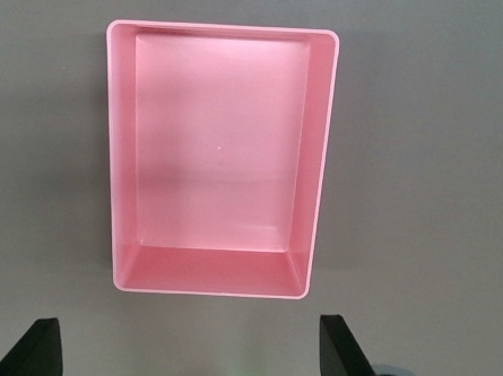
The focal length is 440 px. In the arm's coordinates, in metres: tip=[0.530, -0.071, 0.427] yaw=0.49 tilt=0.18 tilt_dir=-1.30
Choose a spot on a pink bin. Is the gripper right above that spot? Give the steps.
Pink bin: at (220, 106)
Spot straight below the gripper: (220, 117)
Offset right in the image ≈ 0.002 m
Offset up in the image ≈ 0.014 m
Image right, in the arm's axes = (cos(yaw), sin(yaw)) = (cos(0.49), sin(0.49)) = (0.882, 0.471)
Image up, in the arm's axes = (-sin(yaw), cos(yaw)) = (-0.471, 0.882)
Move = offset right · image right + offset up · image up = 0.002 · (0.882, 0.471) + 0.014 · (-0.471, 0.882) = (-0.005, 0.013) m
New position = tip + move = (0.530, -0.071) + (-0.005, 0.013) = (0.525, -0.058) m
Length of the move = √((-0.005)² + 0.013²) = 0.014 m
Lined up (within 0.02 m)? 0.014 < 0.02, so yes
